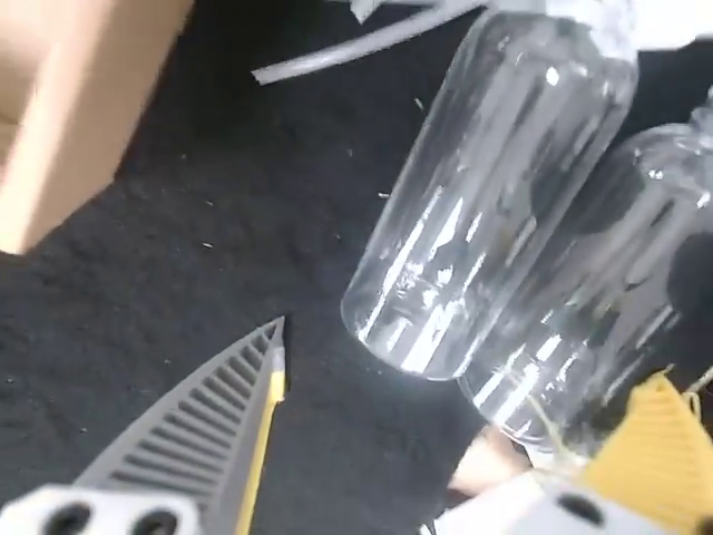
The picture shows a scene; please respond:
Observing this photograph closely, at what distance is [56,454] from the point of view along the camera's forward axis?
0.21 metres

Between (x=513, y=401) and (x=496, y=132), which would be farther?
(x=513, y=401)

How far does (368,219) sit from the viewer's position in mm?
165

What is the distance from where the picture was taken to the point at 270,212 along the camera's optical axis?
16.6 cm

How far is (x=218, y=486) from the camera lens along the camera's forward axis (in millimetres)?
82

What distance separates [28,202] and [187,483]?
0.225 feet

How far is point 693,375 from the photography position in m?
0.18

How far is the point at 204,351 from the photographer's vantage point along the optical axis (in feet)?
0.62

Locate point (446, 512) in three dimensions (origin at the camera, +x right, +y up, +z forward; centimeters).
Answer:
(4.3, -10.6, 21.4)

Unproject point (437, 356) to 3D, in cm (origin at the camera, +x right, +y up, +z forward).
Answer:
(2.7, -2.7, 14.6)

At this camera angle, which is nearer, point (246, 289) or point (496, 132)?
point (496, 132)

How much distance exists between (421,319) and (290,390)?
0.241 ft

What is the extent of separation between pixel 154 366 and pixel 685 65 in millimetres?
199

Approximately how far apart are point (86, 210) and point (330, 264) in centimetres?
8.2

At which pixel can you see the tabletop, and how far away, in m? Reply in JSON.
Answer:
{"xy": [224, 223], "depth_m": 0.168}

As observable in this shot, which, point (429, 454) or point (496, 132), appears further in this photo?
point (429, 454)

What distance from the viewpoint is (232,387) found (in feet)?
0.34

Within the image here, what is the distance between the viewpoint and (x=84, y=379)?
0.20m
